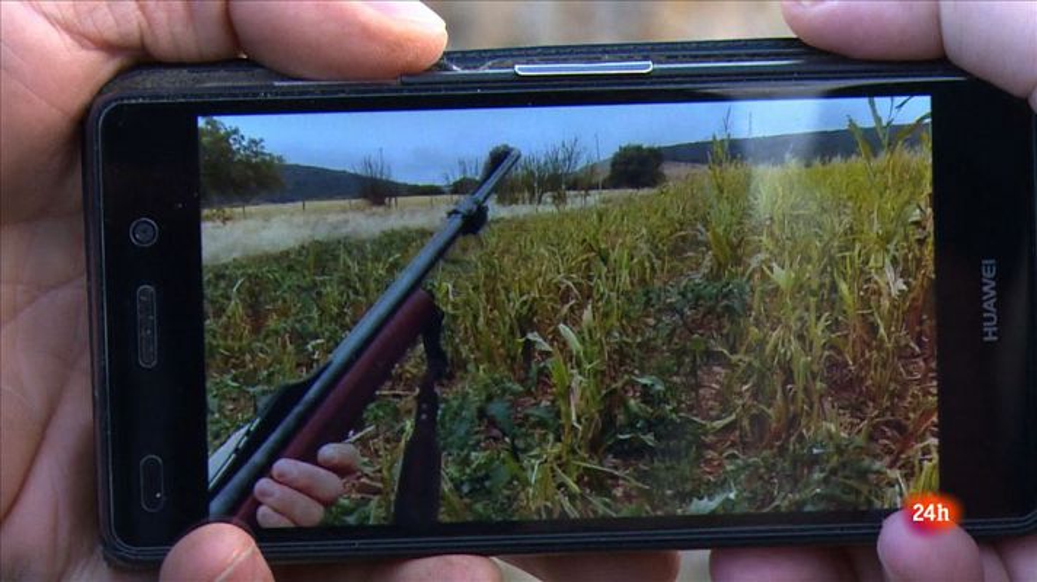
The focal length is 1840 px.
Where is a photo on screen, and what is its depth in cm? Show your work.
Position in the image: (589, 306)
Endpoints: (204, 294), (932, 317)
Size in pixels = √((932 − 204)² + (317 − 294)²) = 728 px
Actual size ≈ 11.0 cm
Distance = focal length × actual size ÷ size in pixels = 1840 × 11.0 ÷ 728 = 27.8 cm
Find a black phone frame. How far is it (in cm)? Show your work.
Position in the image: (478, 77)
Endpoints: (92, 288), (1031, 274)
Size in pixels = √((1031 − 92)² + (288 − 274)²) = 939 px
Actual size ≈ 14.2 cm
Distance = focal length × actual size ÷ size in pixels = 1840 × 14.2 ÷ 939 = 27.8 cm
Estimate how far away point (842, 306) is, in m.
0.279
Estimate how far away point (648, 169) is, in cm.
27.5
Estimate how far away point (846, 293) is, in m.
0.279
